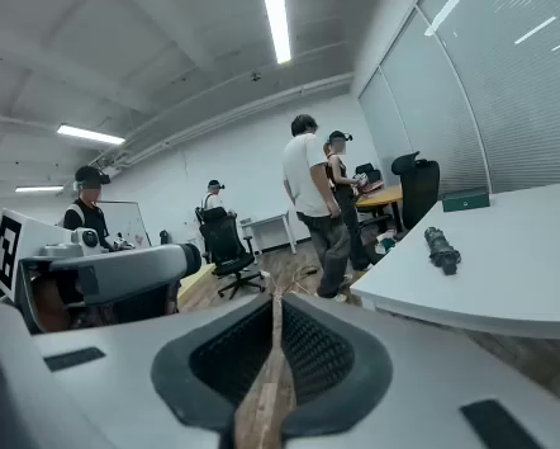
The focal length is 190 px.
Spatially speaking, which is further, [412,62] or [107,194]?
[107,194]

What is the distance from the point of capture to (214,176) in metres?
3.466

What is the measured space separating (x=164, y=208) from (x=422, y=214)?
4.317 m

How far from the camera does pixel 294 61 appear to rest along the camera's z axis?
254.6 cm

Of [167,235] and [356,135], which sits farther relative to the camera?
[167,235]

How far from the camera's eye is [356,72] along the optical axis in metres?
2.328

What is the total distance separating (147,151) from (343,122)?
145.33 inches

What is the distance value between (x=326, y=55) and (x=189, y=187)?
11.811 feet

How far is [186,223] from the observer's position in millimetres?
3697

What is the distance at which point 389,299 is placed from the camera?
46.1 centimetres

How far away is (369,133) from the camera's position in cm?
295.2

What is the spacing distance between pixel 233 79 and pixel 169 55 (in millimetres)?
1091

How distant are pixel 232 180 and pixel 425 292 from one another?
11.212ft

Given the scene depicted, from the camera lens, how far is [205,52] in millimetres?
2063

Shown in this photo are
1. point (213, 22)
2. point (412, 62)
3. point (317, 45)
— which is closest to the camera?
point (412, 62)

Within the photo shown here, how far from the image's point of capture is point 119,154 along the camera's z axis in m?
3.173

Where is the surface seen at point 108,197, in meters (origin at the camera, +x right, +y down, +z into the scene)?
(-4.309, -0.524, 3.810)

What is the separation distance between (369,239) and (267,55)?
344.3cm

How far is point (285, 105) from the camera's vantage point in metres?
3.061

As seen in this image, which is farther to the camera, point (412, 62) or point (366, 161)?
point (366, 161)

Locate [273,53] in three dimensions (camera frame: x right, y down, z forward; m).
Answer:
(-0.124, -2.864, 2.459)

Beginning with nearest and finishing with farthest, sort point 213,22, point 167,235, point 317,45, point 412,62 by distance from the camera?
point 412,62 < point 213,22 < point 317,45 < point 167,235

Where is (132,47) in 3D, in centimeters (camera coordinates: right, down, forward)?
(-203.6, -228.0, 149.9)
